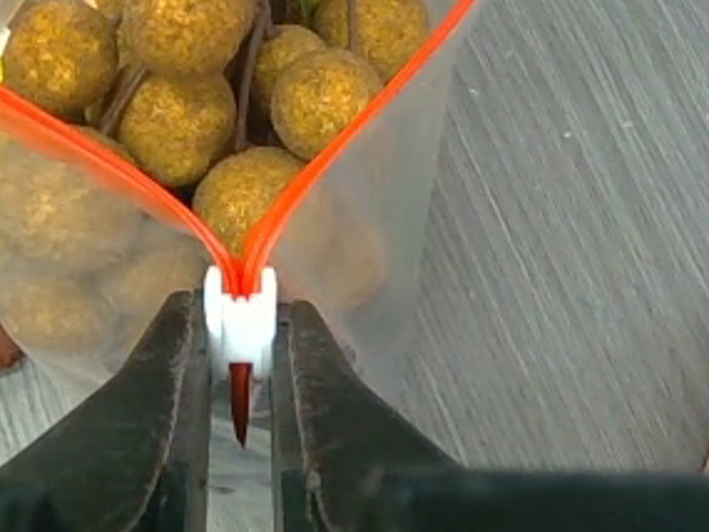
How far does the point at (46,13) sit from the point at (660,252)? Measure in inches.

Straight line: 11.7 in.

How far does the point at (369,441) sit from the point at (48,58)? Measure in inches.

Straight line: 4.5 in.

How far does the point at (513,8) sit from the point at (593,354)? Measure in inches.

Straight line: 6.0 in.

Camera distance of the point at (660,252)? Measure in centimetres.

40.7 cm, roughly.

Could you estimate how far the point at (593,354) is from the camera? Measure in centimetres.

It's about 39.2 cm away.

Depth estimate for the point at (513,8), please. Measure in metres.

Roughly 0.428 m.

